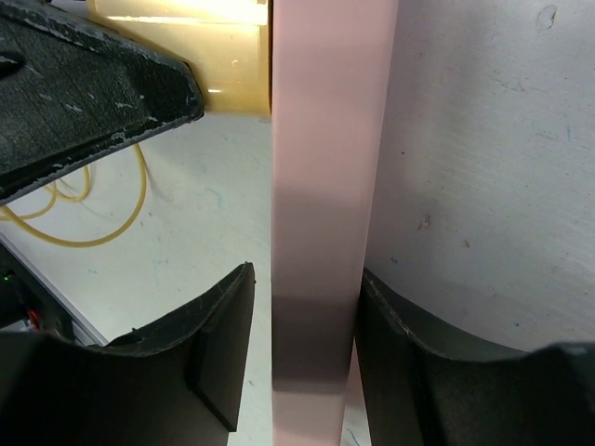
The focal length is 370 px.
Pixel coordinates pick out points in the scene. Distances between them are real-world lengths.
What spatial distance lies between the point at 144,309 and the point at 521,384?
0.28 meters

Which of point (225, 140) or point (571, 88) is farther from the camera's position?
point (225, 140)

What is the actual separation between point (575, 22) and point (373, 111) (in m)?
0.05

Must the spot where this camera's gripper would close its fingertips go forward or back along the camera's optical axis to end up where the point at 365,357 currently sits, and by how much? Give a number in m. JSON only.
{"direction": "back", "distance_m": 0.039}

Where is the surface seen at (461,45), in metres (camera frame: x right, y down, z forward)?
(0.043, -0.050, 0.099)

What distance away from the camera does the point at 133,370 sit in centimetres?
4.8

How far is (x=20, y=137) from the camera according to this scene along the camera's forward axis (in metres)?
0.08

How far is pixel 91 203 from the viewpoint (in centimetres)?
26.7

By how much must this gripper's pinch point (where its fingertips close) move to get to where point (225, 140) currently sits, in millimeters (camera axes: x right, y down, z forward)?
(-34, -58, 15)

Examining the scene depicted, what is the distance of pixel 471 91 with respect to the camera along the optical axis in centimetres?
10.2

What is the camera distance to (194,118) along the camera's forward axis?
88mm

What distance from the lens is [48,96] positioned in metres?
0.07

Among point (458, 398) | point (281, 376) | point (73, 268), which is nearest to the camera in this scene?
point (458, 398)

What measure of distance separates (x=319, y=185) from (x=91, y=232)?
0.838 feet

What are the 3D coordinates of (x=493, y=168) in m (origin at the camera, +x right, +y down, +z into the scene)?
(0.055, -0.017, 0.105)

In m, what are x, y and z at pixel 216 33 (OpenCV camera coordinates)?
(-0.020, -0.043, 0.080)

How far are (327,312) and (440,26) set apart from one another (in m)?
0.09

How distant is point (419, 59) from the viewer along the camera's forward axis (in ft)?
0.35

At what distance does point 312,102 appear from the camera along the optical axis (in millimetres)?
86

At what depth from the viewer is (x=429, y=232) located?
4.88 inches

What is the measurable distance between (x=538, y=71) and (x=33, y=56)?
11.5cm

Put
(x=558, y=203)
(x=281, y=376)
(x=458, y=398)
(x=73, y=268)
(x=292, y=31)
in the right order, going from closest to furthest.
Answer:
(x=458, y=398) → (x=292, y=31) → (x=558, y=203) → (x=281, y=376) → (x=73, y=268)

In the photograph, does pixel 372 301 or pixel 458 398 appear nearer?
pixel 458 398

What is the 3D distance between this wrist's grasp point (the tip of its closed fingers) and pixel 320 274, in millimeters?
42

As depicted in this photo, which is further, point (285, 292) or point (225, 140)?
point (225, 140)

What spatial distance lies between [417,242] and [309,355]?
0.177 feet

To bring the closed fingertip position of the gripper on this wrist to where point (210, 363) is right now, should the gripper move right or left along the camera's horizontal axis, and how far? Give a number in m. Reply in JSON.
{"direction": "left", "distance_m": 0.020}
